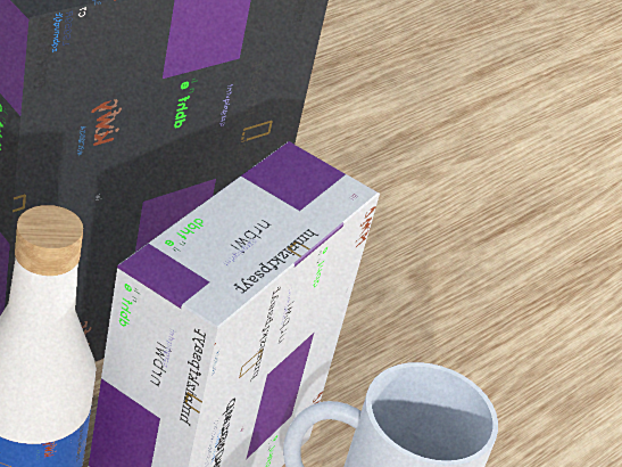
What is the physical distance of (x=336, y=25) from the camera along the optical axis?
1.288m

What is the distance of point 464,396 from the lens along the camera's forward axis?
82.7cm

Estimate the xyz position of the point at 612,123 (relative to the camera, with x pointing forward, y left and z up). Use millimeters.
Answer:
(1255, -258, 94)

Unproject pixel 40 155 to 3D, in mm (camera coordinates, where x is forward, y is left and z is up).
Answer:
(781, 144, 42)

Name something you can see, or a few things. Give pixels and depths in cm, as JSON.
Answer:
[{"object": "bottle", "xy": [31, 395], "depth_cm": 70.6}, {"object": "box", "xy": [221, 349], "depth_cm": 70.5}]

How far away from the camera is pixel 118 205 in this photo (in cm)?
84.8

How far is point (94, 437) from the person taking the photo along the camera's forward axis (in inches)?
30.97

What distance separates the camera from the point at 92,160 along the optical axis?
80.9 centimetres

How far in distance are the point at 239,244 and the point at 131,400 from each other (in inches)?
3.90

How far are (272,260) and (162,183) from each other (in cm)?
15.2

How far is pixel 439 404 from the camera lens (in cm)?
84.1

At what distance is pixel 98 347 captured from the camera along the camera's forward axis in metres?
0.922

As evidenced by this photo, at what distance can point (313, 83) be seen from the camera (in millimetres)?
1213

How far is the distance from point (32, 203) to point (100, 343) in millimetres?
149
